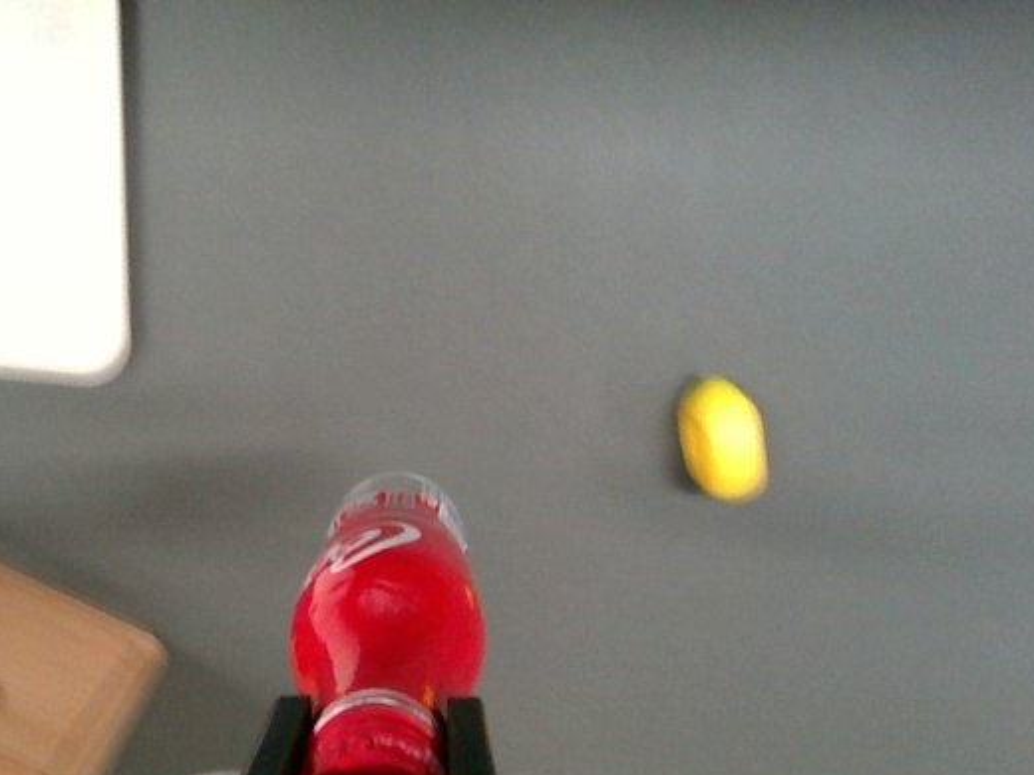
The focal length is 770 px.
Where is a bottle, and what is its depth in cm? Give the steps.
Position in the image: (388, 620)
Edges: (297, 680), (476, 680)
Apparent span = 476 - 297 = 179 px
Physical span ~ 4.1 cm
Depth = focal length * physical span / apparent span = 770 * 4.1 / 179 = 17.6 cm
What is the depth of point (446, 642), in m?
0.170
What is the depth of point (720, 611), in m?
0.603
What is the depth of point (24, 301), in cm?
51.1
